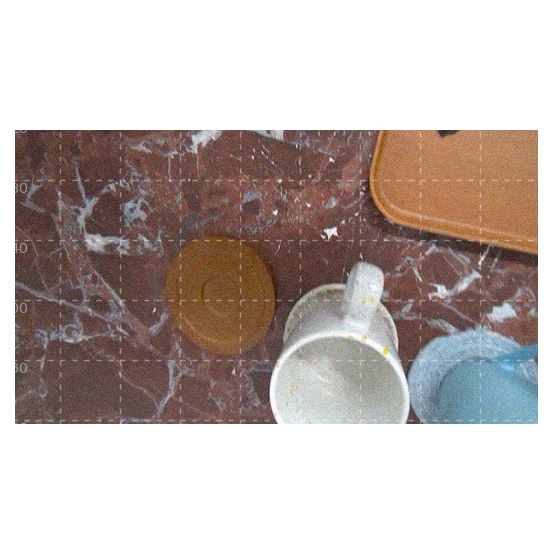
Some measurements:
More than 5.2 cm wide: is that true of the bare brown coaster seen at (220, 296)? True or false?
True.
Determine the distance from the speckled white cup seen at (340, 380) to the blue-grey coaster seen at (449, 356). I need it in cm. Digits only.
9.7
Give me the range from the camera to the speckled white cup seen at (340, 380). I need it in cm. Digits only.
30.0
